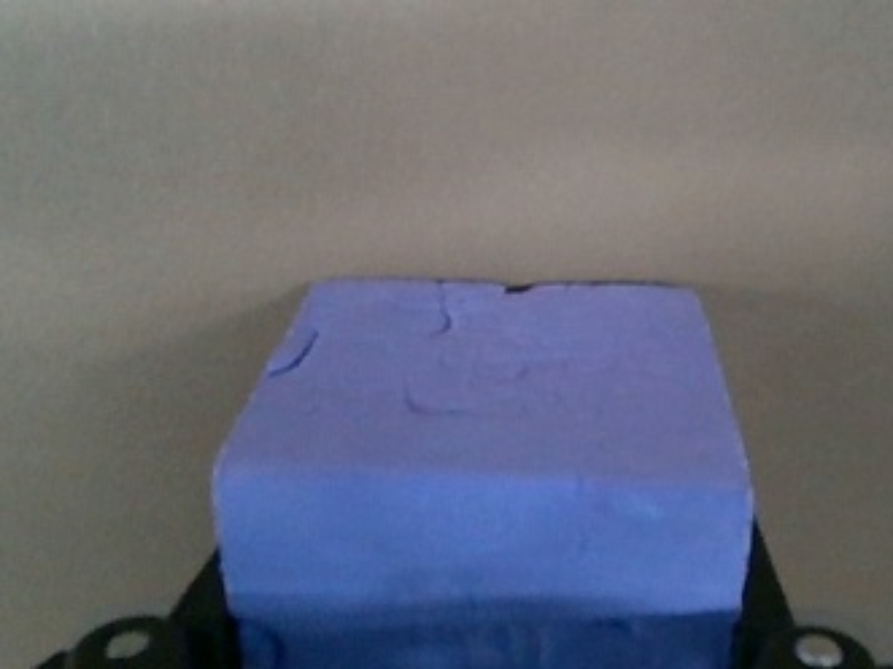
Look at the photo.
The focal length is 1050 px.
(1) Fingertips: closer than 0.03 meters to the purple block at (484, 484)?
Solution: no
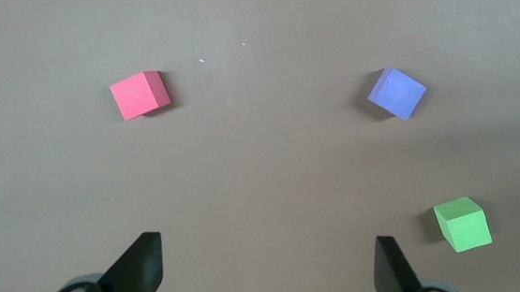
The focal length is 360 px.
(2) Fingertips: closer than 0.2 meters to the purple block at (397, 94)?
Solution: no
